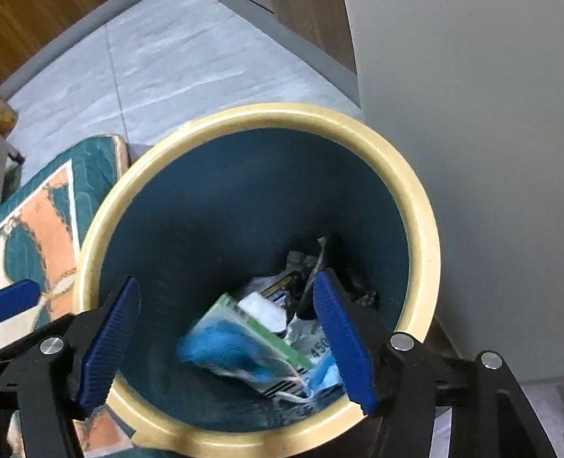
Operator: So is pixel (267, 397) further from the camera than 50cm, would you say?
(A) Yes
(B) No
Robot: (B)
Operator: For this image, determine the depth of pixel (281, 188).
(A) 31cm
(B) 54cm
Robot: (A)
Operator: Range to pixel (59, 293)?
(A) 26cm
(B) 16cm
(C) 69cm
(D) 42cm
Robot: (A)
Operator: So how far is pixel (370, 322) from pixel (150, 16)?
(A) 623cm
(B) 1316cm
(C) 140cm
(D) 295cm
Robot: (C)
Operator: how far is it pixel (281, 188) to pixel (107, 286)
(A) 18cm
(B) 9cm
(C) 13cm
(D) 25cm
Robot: (A)
